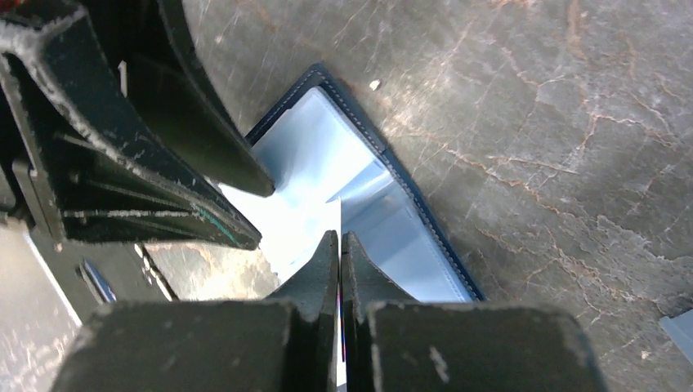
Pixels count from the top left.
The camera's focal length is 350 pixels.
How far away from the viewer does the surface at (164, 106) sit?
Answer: 159 mm.
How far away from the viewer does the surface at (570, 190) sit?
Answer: 151 mm.
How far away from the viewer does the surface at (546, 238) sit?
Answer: 157 mm.
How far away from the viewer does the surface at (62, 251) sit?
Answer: 311 mm.
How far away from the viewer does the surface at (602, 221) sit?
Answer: 147 mm.
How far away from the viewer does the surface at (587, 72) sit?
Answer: 142 mm.
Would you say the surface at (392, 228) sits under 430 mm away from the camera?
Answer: Yes.
